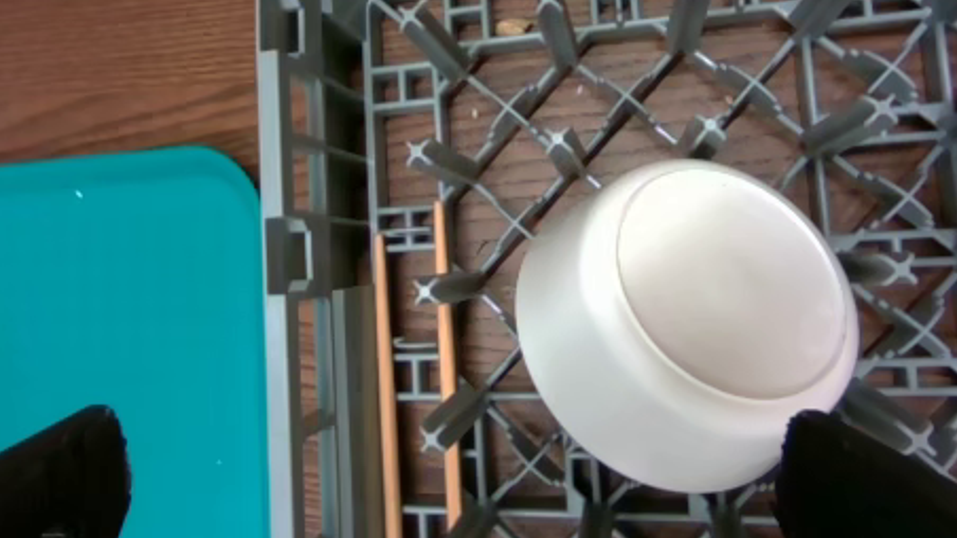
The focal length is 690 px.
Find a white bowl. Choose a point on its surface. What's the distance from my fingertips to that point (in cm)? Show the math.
Where the fingertips would meet: at (449, 446), depth ≈ 9.5 cm
White bowl: at (684, 306), depth ≈ 21.4 cm
Forward = object depth - fingertip depth = 21.4 - 9.5 = 11.9 cm
Right of the fingertips ≈ 7.3 cm
Down from the fingertips ≈ 0.0 cm
Distance = √(forward² + right² + down²) = √(11.9² + 7.3² + 0.0²) = 14.0 cm
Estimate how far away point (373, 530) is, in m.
0.31
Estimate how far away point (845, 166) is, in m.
0.29
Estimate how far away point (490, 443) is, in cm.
32.1
